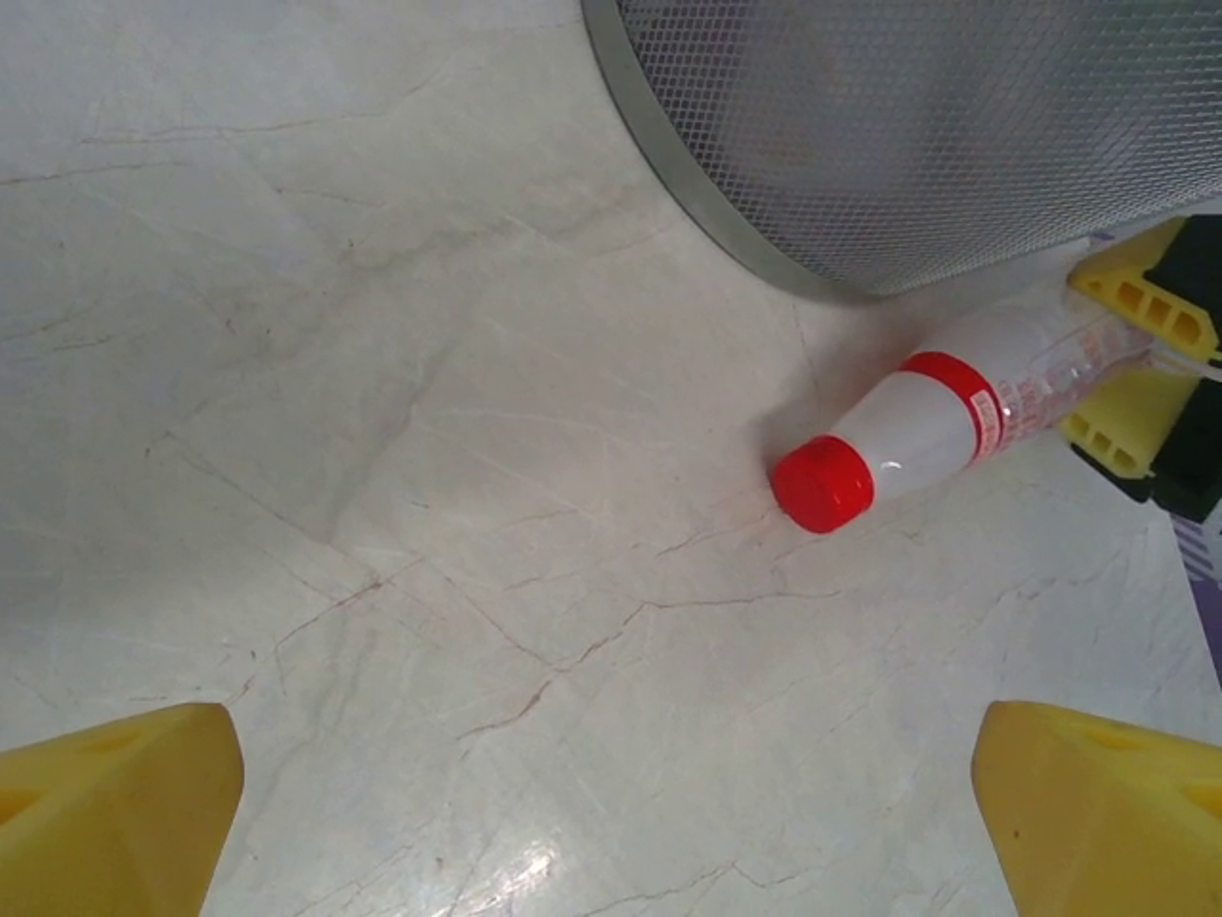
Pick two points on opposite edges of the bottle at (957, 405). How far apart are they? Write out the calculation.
Real span ≈ 4.7 cm
Edges: (926, 342), (984, 458)
Apparent span = √((984 − 926)² + (458 − 342)²) = 130 px
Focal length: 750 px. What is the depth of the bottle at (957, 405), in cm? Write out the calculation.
Distance from the camera = focal length × real span ÷ apparent span = 750 × 4.7 ÷ 130 = 27.1 cm
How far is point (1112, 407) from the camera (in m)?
0.312
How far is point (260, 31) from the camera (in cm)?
19.0
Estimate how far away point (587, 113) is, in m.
0.247
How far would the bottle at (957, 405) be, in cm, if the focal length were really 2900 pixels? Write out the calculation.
Distance from the camera = focal length × real span ÷ apparent span = 2900 × 4.7 ÷ 130 = 104.8 cm
